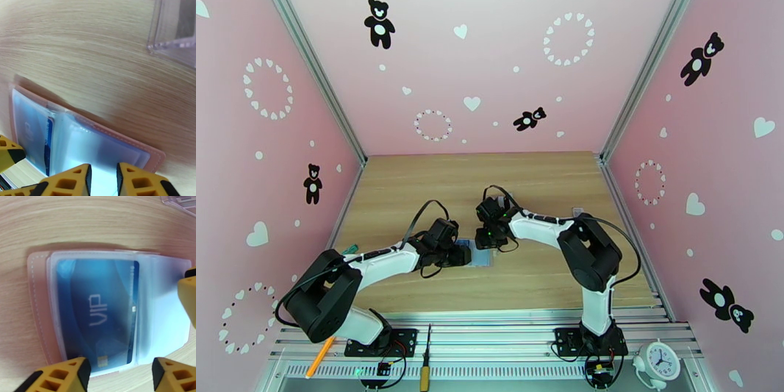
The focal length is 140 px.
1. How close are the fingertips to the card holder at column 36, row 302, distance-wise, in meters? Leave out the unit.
0.073
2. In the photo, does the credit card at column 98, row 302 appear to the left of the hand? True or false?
True.
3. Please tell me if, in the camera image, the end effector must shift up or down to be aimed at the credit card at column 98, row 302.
up
